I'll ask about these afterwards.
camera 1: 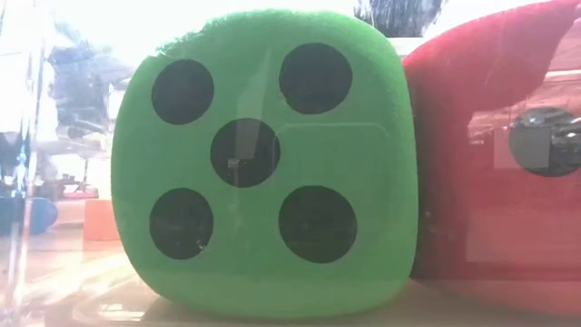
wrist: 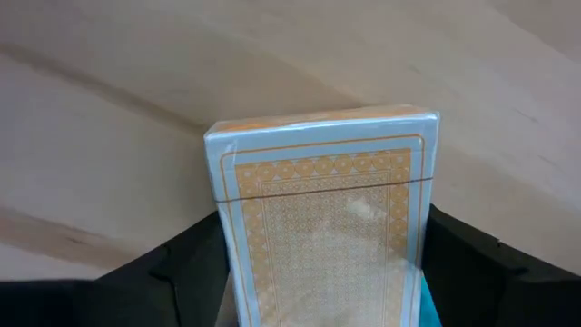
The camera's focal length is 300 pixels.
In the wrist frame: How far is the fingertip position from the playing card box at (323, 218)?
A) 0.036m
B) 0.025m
B) 0.025m
